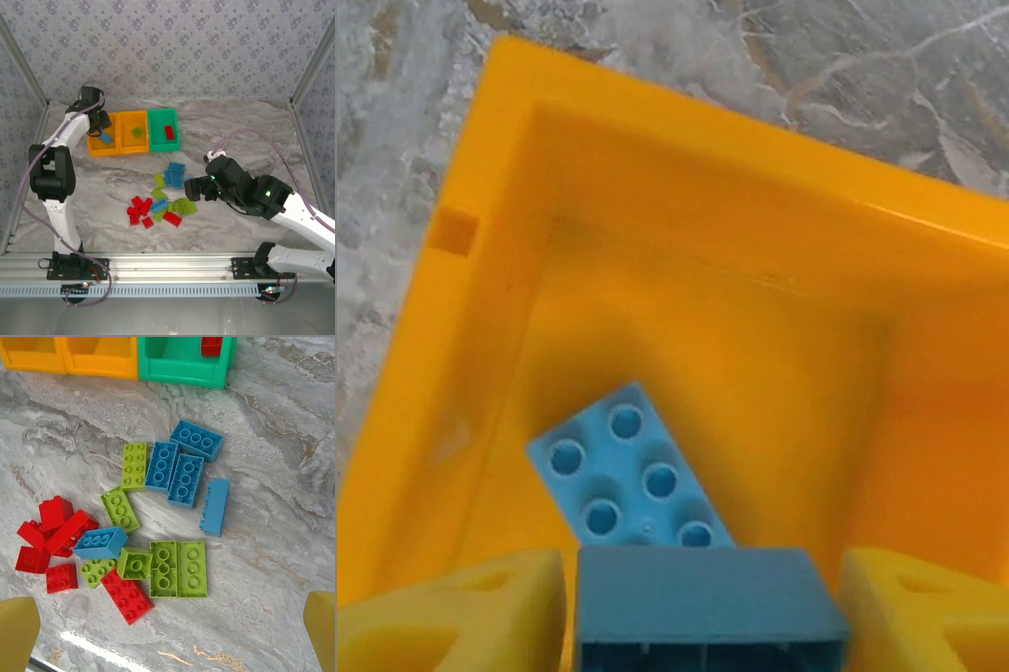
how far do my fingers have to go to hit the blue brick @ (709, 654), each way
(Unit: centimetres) right 0.1cm, down 0.0cm, back 1.0cm
